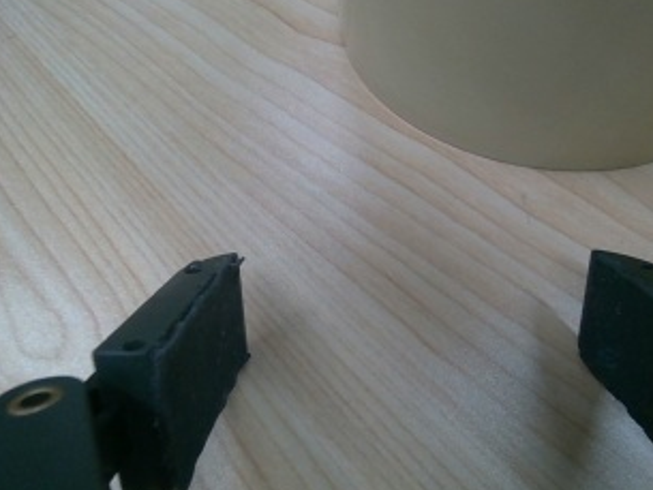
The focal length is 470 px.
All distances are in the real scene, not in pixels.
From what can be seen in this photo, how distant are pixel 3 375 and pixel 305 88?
106 mm

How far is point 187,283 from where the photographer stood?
78 mm

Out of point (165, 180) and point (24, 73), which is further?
point (24, 73)

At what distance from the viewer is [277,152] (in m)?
0.132

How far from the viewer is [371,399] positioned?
96mm

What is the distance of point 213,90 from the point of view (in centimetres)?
14.7

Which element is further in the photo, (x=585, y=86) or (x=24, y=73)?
(x=24, y=73)

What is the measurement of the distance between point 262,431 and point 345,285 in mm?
36

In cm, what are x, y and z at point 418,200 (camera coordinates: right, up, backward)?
(2.4, 1.2, -12.0)

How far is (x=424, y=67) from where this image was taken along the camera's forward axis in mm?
114

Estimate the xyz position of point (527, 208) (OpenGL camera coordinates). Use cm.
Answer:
(5.2, 0.9, -11.6)

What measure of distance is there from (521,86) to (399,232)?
0.145 ft

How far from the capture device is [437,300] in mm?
106

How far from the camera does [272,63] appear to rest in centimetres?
15.1

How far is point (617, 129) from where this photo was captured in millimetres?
106

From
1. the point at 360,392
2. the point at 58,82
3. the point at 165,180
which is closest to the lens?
the point at 360,392

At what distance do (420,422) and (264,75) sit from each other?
0.112 metres

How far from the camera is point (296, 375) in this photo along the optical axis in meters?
0.100

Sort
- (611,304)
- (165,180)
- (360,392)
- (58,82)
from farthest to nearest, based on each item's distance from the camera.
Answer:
(58,82) > (165,180) > (360,392) > (611,304)

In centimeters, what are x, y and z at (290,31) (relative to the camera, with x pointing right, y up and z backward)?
(-1.2, 7.2, -15.9)

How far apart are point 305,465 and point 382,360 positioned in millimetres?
26

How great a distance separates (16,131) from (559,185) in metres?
0.154
